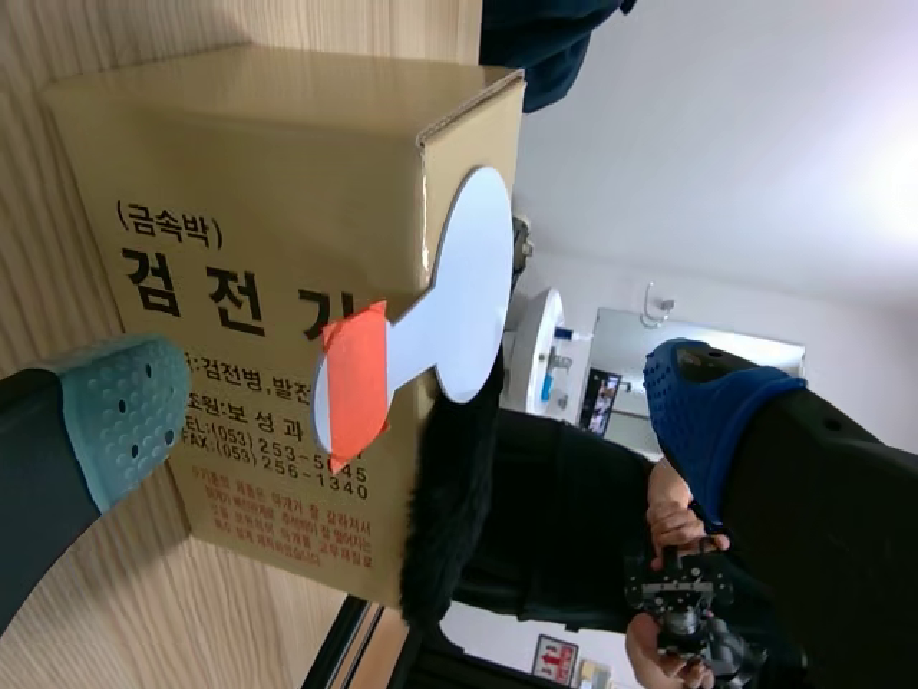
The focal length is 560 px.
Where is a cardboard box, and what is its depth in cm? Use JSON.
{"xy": [268, 187], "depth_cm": 13.0}
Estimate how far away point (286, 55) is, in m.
0.193
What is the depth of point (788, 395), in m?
0.082
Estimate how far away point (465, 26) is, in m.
0.443
